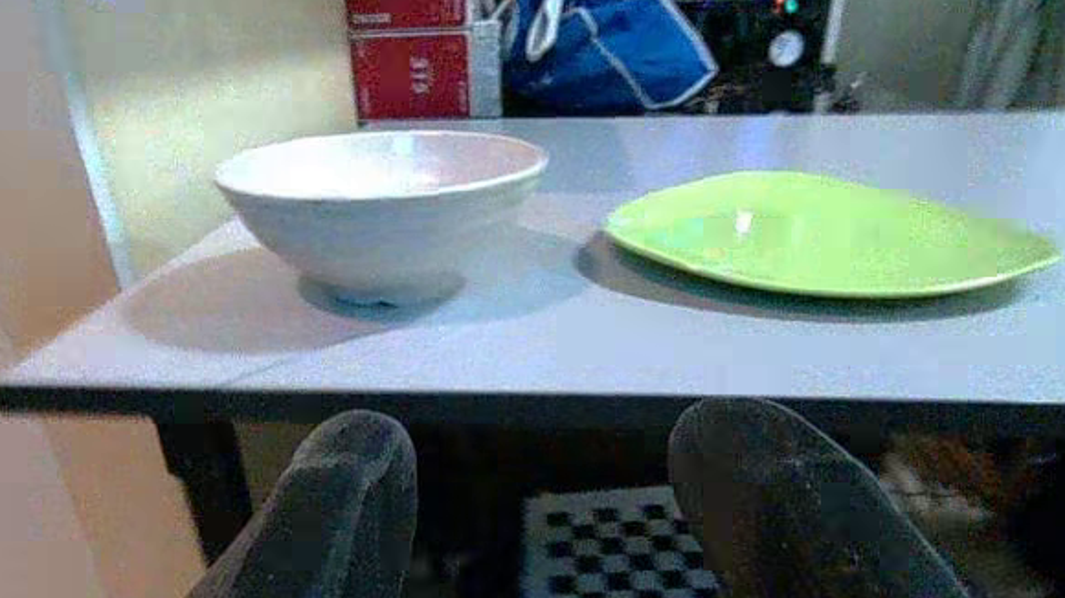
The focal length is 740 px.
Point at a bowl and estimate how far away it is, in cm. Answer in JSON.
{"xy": [381, 215], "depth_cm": 30.5}
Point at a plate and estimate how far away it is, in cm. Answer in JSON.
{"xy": [728, 233], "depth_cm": 43.5}
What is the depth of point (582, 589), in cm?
81.8
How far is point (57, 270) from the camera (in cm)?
46.6
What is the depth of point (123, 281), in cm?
47.5
